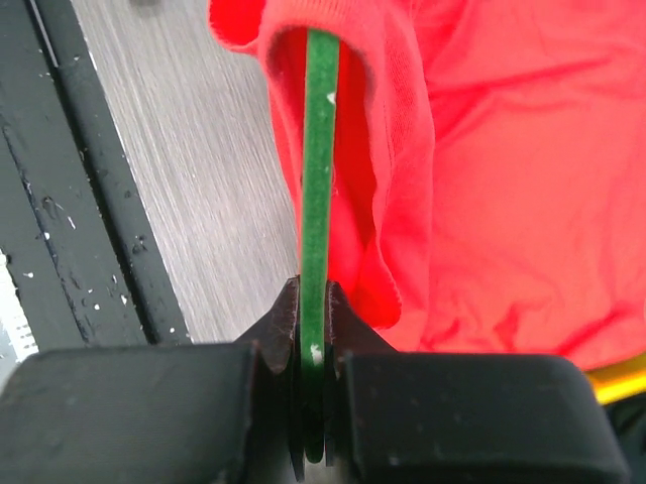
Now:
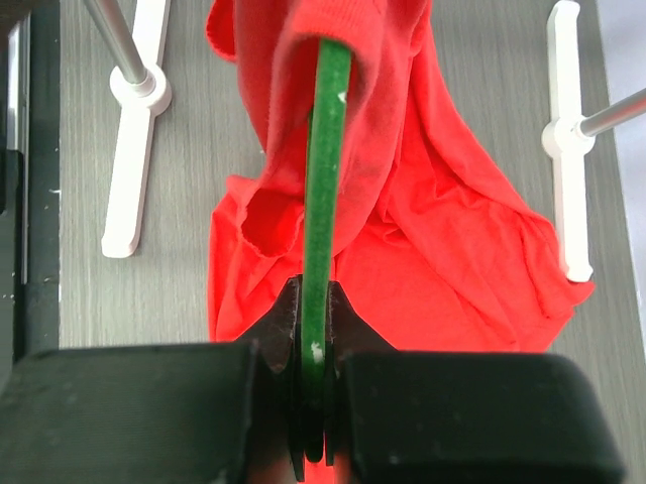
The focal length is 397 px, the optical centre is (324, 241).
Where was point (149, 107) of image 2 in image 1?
out of view
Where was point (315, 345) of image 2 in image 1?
moved
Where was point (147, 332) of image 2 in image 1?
[193, 82]
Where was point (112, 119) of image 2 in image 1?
out of view
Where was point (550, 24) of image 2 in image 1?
out of view
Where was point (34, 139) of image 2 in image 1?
out of view
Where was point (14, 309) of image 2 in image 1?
[55, 87]
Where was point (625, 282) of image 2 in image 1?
out of view
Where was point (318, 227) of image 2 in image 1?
moved
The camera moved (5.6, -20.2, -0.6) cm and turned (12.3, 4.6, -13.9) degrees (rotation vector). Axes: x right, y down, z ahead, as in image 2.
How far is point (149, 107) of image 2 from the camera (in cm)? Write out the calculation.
Match in image 1: out of view, so can't triangulate
Depth ≈ 42.2 cm
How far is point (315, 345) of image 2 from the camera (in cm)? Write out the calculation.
Match in image 1: it moved, so can't triangulate
Depth ≈ 8.3 cm
